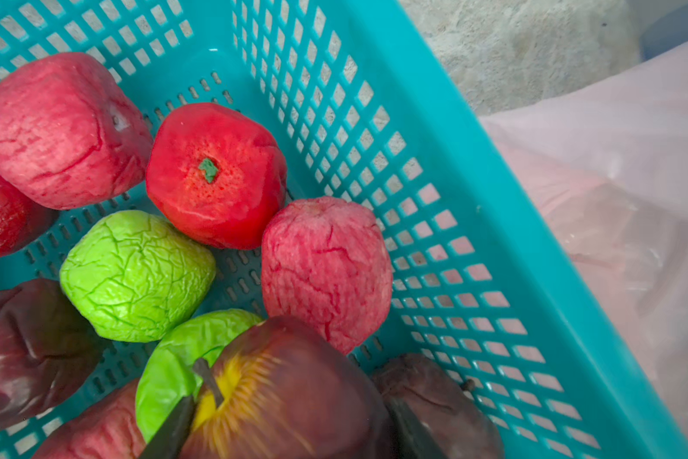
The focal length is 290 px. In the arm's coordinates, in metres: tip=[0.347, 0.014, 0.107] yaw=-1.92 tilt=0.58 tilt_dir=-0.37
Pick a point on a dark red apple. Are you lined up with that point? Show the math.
Dark red apple: pixel (293, 443)
Spot straight below the gripper: (305, 415)
Offset right in the image: about -0.003 m
Offset up in the image: about 0.006 m (as if seen from straight overhead; perspective puts the point's pixel below the landing spot)
Image right, in the arm's axes = (cos(yaw), sin(yaw)) = (cos(-1.92), sin(-1.92)) = (-0.342, -0.940)
Image up, in the arm's axes = (-sin(yaw), cos(yaw)) = (0.940, -0.342)
Move = offset right * image right + offset up * image up = -0.003 * (-0.342, -0.940) + 0.006 * (0.940, -0.342) = (0.007, 0.001) m
New position = tip + move = (0.347, 0.014) + (0.007, 0.001) = (0.354, 0.015) m
Distance to move = sqrt(0.007^2 + 0.001^2) = 0.007 m
Lined up (within 0.02 m)? 0.007 < 0.02, so yes
